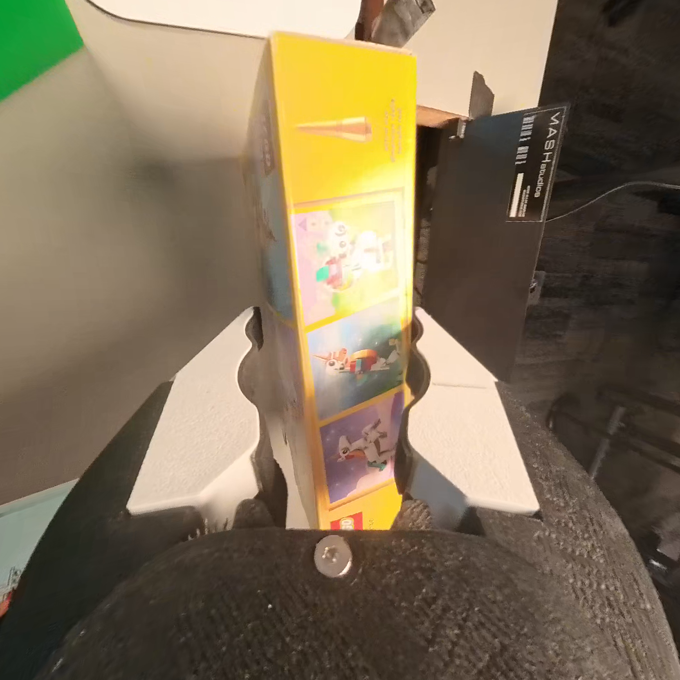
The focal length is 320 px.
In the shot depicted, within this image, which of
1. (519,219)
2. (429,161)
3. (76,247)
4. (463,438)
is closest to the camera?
(463,438)

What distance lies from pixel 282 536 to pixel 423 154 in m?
0.312

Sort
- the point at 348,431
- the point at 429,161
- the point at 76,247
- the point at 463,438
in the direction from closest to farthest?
the point at 463,438, the point at 348,431, the point at 76,247, the point at 429,161

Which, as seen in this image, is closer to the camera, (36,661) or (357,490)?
(36,661)

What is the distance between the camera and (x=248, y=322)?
11.9cm

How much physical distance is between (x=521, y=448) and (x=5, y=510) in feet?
1.038

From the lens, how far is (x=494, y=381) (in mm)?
91

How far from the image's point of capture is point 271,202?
0.365ft

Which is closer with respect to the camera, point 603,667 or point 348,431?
point 603,667

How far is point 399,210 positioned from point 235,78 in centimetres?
17.2

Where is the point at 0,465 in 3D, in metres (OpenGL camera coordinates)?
(-0.225, -0.083, -0.205)

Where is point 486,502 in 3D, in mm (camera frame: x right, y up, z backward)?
(28, -32, -62)

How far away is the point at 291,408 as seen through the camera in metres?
0.151

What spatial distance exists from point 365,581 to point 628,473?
10.029 ft

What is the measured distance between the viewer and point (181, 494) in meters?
0.063

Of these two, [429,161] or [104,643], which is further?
[429,161]

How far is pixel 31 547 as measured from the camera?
0.698 feet

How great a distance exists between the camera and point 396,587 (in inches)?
1.85

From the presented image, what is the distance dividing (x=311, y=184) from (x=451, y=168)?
233mm

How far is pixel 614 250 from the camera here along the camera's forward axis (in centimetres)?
155.8

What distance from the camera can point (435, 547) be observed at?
5.2cm

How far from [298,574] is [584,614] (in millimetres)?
43

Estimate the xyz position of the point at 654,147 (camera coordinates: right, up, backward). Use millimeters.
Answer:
(1440, 887, -1464)
